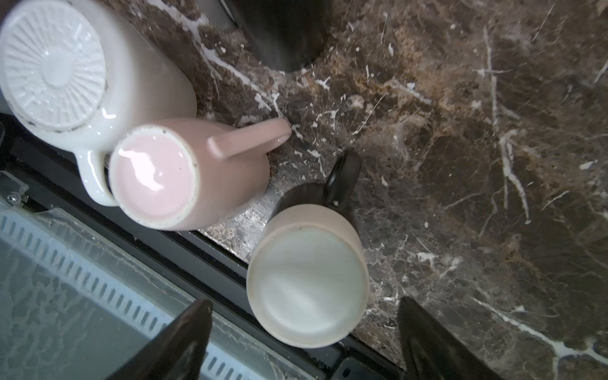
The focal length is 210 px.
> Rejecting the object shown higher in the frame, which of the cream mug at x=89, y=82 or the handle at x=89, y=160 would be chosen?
The handle.
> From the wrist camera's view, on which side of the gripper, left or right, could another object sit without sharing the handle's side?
Right.
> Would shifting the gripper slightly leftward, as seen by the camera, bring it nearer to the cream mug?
Yes.
